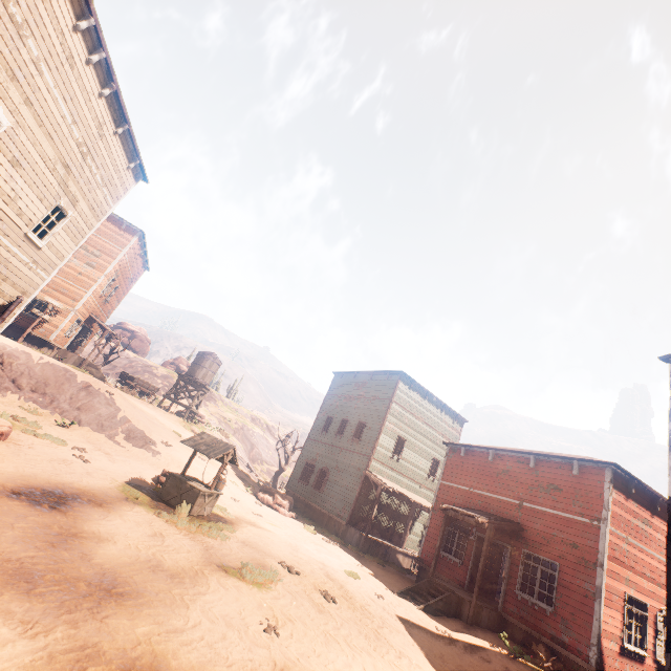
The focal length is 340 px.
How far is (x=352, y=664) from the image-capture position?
5895mm

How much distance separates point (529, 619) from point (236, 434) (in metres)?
36.8

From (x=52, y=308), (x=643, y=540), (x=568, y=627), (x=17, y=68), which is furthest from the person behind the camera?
(x=52, y=308)

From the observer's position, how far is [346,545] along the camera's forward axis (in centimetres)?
1823

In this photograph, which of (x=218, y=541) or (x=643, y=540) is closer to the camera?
(x=218, y=541)

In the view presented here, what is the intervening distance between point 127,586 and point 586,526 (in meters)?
14.2

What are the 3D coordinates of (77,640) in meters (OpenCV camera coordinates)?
(-2.81, 3.32, 3.65)

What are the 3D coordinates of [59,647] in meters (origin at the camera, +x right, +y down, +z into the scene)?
(-2.85, 3.21, 3.46)

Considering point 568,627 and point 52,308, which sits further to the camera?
point 52,308

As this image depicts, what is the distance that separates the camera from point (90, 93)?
427 inches

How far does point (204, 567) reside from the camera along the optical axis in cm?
695

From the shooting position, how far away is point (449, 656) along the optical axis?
8.48 metres

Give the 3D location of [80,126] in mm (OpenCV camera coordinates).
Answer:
(-8430, -6907, 11078)

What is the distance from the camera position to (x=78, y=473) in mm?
9688

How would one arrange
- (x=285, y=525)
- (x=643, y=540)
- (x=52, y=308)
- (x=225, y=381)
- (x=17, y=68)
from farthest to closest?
(x=225, y=381)
(x=52, y=308)
(x=285, y=525)
(x=643, y=540)
(x=17, y=68)

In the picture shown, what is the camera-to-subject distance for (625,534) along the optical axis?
11.8m

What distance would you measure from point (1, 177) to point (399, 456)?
22937 millimetres

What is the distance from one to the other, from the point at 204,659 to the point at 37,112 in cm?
1356

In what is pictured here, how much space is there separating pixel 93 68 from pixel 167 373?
41.2 m

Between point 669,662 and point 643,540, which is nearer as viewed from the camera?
point 669,662

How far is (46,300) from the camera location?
69.8ft

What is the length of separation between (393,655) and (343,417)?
735 inches

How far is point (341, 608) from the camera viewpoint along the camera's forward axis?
8344 mm
